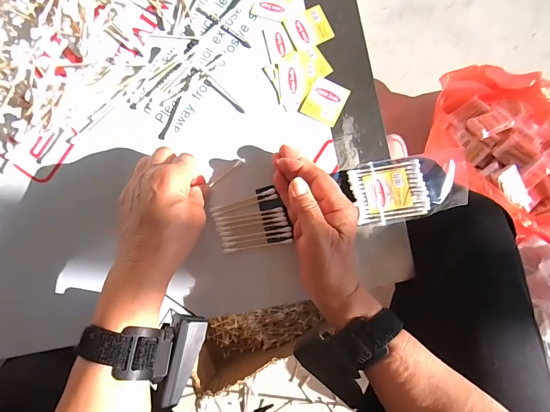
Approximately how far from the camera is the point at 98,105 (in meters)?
0.356

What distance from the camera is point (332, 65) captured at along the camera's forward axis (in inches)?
14.03

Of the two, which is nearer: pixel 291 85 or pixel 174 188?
pixel 174 188

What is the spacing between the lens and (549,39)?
820mm

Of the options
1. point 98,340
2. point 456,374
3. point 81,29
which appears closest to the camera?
point 98,340

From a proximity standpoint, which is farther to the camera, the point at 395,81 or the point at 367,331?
the point at 395,81

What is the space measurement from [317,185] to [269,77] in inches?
5.50

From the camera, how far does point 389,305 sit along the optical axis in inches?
15.30

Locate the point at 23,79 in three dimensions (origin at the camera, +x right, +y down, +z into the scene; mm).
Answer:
(-268, -135, 351)

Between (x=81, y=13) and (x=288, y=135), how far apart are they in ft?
0.825

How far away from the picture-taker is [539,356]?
0.291 metres

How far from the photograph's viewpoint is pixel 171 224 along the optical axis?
270 millimetres

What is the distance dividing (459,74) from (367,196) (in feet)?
1.780

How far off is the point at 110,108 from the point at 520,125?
0.800 metres

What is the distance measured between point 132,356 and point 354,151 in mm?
275

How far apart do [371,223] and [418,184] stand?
6.2 centimetres

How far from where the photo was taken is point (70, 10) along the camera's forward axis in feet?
1.114

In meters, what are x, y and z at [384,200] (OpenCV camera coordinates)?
(0.113, -0.006, 0.342)

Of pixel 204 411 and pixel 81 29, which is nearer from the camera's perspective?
pixel 81 29

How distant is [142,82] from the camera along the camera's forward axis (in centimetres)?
35.6

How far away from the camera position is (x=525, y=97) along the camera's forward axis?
0.644m

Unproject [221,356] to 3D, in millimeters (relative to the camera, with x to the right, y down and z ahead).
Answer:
(-123, 347, 761)

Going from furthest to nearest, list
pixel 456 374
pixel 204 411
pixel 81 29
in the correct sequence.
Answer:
pixel 204 411, pixel 81 29, pixel 456 374
